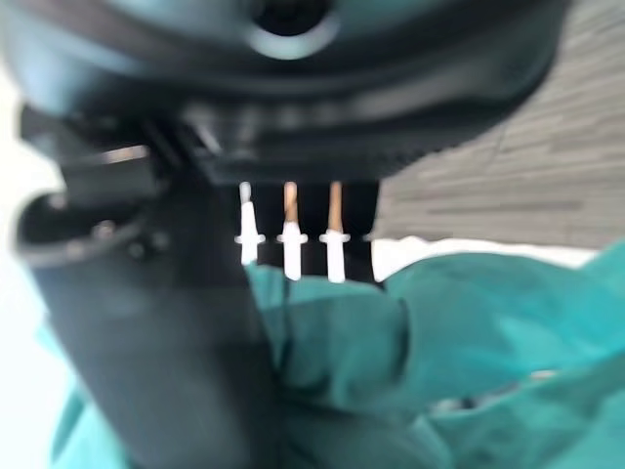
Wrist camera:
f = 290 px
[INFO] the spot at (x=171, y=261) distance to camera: 66mm.
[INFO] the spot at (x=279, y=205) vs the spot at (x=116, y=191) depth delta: 68mm.
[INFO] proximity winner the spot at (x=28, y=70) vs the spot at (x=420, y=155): The spot at (x=28, y=70).
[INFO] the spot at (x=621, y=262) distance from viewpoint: 113mm.
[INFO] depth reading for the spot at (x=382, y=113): 60mm.
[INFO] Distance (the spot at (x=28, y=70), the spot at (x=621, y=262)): 184mm.
